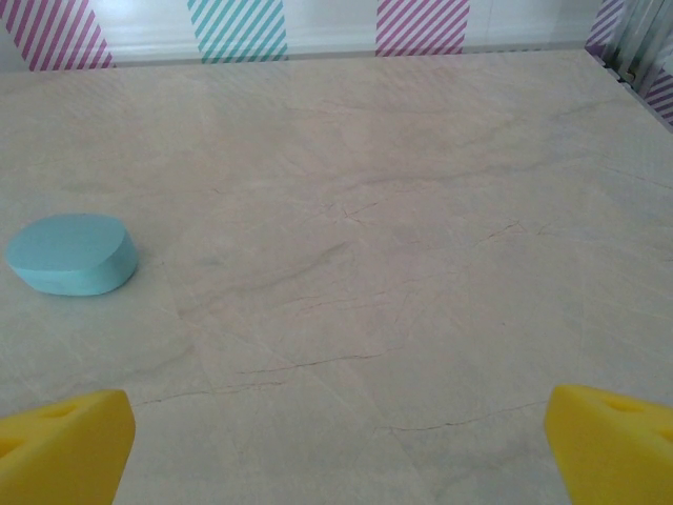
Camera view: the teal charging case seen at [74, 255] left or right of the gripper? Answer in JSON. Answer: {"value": "left"}
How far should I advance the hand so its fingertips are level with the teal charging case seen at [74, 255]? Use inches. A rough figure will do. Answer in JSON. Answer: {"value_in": 4}
